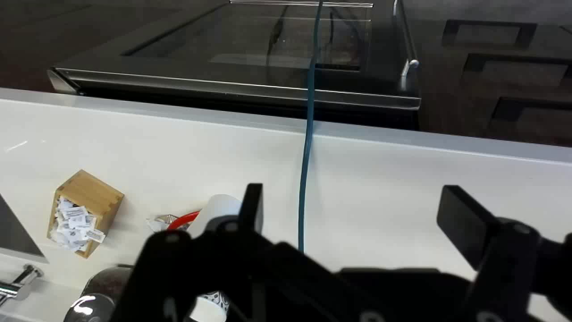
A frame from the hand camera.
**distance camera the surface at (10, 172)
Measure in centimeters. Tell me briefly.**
Roughly 65.8 centimeters.

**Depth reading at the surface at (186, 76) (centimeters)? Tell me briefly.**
Depth: 52.2 centimeters.

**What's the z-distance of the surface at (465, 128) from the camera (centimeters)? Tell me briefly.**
Looks like 47.8 centimeters.

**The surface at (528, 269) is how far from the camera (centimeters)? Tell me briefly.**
Somewhere near 8.8 centimeters.

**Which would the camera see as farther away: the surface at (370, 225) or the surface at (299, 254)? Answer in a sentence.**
The surface at (370, 225) is the farther one.

